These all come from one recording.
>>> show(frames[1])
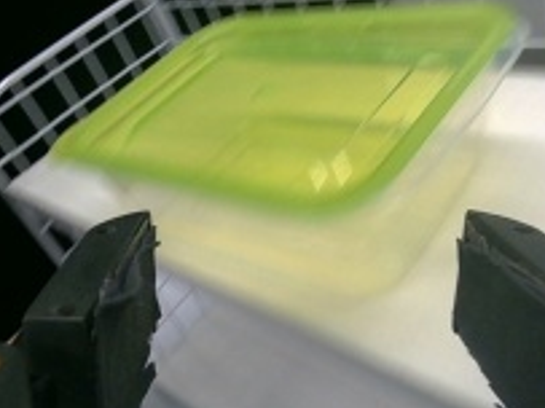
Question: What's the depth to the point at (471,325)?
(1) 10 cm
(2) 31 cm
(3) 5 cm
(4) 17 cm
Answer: (1)

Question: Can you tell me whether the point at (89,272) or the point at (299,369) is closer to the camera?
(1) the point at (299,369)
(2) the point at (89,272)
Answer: (2)

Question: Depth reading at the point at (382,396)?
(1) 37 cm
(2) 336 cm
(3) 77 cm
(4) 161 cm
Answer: (1)

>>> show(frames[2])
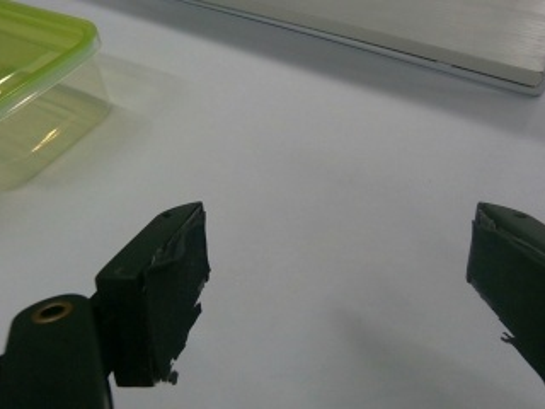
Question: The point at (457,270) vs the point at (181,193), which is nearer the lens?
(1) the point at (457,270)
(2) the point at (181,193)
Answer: (1)

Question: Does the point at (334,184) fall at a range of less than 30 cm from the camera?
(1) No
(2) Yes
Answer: (2)

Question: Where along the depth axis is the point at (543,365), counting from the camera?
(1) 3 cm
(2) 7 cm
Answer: (2)

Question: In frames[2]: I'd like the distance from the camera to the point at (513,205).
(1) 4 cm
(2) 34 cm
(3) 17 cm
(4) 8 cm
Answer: (3)

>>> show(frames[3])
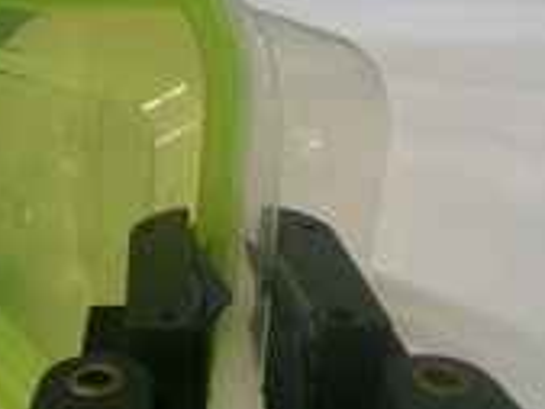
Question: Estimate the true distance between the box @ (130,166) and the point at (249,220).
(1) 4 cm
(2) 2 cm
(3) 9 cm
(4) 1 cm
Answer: (3)

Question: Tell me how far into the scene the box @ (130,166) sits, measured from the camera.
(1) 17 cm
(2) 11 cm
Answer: (1)

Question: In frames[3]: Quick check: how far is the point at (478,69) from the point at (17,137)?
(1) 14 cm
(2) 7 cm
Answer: (1)

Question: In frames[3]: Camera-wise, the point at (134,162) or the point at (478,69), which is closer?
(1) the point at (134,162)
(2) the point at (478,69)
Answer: (1)

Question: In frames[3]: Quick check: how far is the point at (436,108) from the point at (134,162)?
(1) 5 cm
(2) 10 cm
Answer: (2)

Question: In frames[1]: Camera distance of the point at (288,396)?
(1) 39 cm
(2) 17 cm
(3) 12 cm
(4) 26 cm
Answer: (1)

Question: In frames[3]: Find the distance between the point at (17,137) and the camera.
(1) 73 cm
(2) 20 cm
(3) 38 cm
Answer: (2)

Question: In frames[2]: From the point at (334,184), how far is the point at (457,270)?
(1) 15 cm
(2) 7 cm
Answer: (2)

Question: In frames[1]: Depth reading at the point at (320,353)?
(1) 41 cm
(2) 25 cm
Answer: (1)

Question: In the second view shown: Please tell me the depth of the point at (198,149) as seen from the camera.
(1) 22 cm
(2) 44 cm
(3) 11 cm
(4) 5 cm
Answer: (1)

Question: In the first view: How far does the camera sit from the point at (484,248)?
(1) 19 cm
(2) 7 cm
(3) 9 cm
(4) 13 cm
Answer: (3)

